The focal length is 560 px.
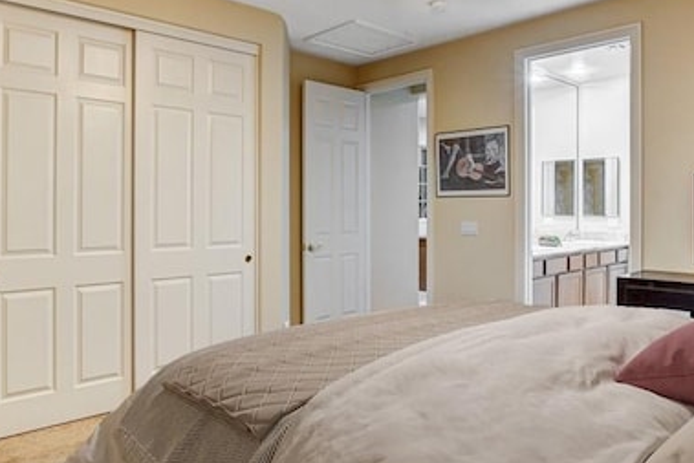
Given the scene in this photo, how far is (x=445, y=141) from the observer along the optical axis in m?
4.49

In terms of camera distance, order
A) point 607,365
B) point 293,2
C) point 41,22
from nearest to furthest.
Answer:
point 607,365 → point 41,22 → point 293,2

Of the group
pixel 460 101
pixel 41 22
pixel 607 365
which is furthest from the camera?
pixel 460 101

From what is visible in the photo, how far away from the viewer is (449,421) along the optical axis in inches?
38.1

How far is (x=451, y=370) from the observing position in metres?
1.20

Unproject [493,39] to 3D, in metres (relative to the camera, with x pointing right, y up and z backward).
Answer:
(1.10, 1.45, -4.17)

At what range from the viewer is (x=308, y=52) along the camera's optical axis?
470 centimetres

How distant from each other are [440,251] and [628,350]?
3194 millimetres

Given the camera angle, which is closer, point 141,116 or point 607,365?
point 607,365

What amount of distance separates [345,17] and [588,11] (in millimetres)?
1616

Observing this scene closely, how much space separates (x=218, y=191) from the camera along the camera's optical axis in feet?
11.8

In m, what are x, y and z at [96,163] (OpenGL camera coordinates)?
(-1.40, 0.38, -3.08)

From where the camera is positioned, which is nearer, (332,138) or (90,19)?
(90,19)

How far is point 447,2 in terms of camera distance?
3.60m

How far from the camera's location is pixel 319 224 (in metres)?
4.70

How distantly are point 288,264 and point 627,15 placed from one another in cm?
283

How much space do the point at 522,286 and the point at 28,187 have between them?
3.22 metres

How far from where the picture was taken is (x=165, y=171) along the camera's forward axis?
11.0ft

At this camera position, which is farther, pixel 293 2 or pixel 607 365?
pixel 293 2

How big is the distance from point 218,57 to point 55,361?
80.2 inches

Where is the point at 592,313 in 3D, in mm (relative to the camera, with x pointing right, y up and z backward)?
(766, -254, -1800)

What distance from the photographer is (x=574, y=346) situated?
1.33m

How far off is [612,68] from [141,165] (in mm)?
4243
